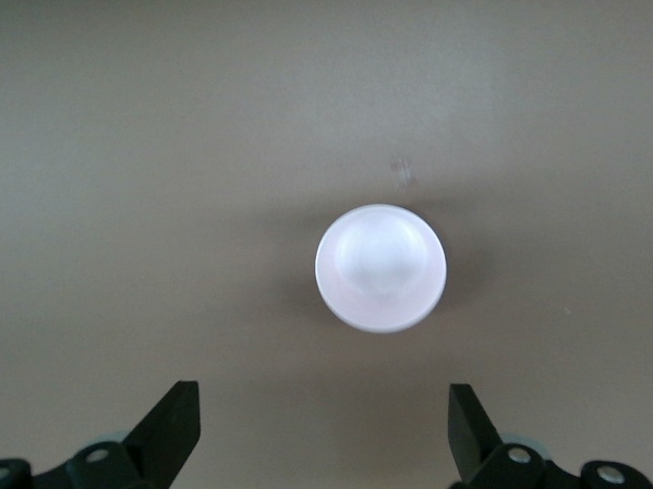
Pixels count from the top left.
- gripper move to the pink bowl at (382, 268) (L/R, U/D, F/B): 4.0cm to the right, then 0.3cm up, then 26.5cm forward.
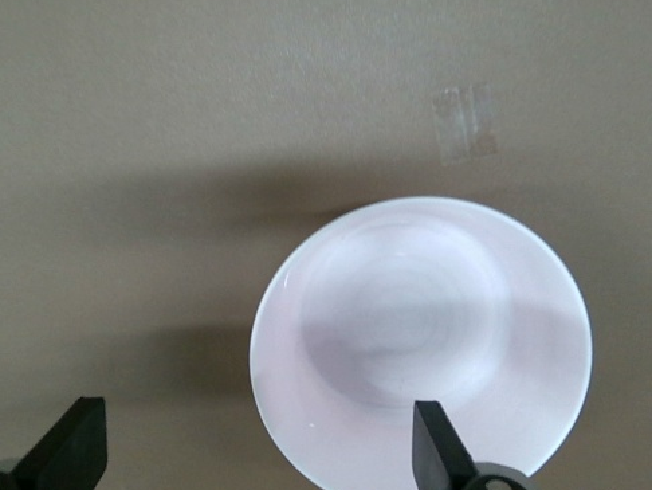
- gripper move to the pink bowl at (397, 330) (L/R, U/D, F/B): 5.6cm to the right, then 0.6cm up, then 6.4cm forward.
